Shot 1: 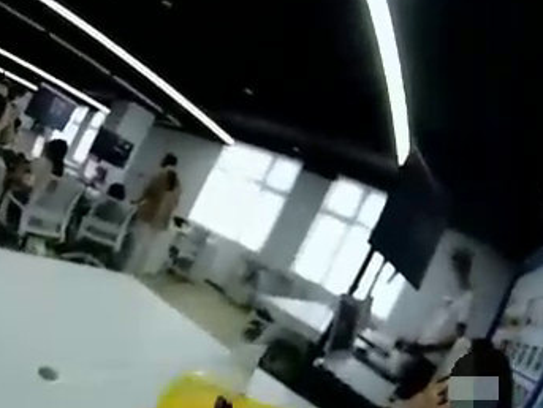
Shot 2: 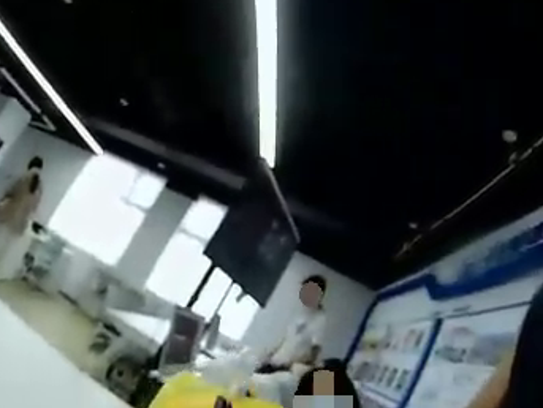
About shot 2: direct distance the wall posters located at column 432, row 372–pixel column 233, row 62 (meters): 2.92
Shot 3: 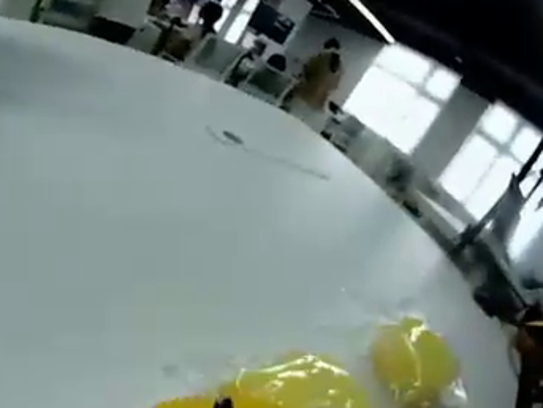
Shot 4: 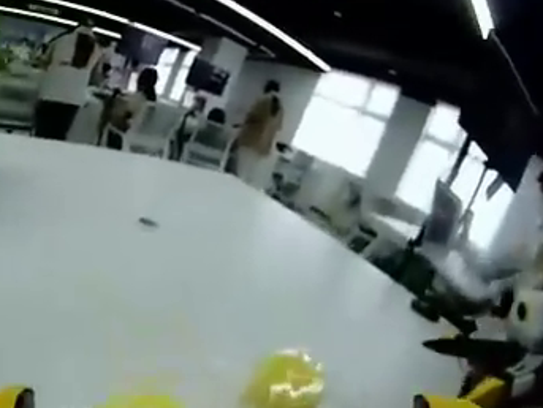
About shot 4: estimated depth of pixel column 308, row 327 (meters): 0.49
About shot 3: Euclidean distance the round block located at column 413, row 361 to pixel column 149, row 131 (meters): 0.37
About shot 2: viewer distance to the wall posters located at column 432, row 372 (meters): 2.01
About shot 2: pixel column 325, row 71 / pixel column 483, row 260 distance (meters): 1.88
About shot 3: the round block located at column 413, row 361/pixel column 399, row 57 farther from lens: pixel column 399, row 57
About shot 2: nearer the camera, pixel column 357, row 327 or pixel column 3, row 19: pixel column 3, row 19
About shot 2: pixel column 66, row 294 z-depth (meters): 4.13
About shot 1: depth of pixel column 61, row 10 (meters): 2.68
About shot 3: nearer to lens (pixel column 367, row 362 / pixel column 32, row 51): pixel column 367, row 362
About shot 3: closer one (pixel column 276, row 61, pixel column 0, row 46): pixel column 0, row 46
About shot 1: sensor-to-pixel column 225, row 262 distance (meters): 5.16
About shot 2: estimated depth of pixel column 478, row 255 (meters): 2.37
